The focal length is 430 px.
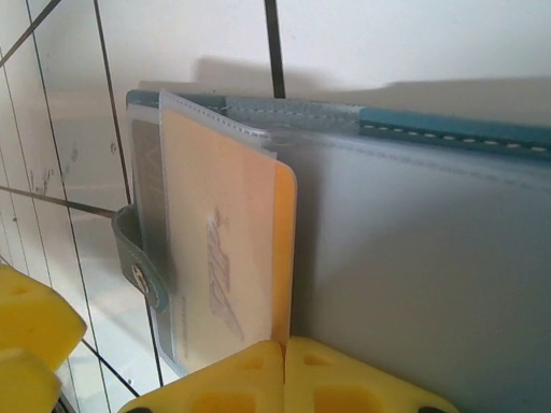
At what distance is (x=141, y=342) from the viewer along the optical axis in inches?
7.95

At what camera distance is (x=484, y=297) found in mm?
58

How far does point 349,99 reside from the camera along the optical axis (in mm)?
81

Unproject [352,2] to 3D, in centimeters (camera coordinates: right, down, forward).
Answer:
(1.4, -3.6, 7.6)

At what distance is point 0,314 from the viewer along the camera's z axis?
0.365 ft

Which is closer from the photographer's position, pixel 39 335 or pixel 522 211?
pixel 522 211

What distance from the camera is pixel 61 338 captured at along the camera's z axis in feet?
0.386

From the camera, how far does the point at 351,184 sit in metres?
0.071

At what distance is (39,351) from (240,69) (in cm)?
9.4

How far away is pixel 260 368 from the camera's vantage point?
7.7cm

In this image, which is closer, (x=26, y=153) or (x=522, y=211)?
(x=522, y=211)

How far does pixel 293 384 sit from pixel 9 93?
0.339 metres

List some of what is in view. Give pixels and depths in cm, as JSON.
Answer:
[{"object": "orange card", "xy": [283, 256], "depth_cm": 8.2}]

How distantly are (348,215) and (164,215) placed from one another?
0.071 m

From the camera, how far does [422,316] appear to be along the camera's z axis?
66mm

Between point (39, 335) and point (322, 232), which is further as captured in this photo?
point (39, 335)

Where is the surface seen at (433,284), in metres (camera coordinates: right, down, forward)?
(0.024, 0.012, 0.063)

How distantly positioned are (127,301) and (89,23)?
12.5 centimetres
